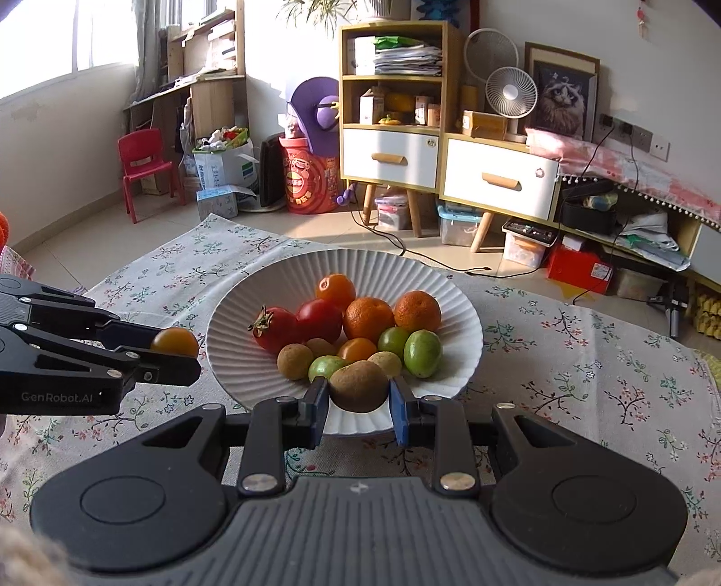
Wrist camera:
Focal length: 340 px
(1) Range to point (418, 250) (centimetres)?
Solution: 112.6 cm.
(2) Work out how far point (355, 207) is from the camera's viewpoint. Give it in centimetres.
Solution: 139.7 cm.
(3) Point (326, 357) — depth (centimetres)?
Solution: 21.2 cm.
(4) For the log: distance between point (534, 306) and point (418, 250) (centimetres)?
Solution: 83.4 cm.
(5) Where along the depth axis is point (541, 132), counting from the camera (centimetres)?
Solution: 85.8 cm.
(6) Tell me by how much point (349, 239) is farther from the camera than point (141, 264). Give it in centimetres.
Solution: 78.0 cm.
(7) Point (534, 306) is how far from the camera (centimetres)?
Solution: 31.4 cm.
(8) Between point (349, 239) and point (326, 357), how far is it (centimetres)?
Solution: 101.4 cm.
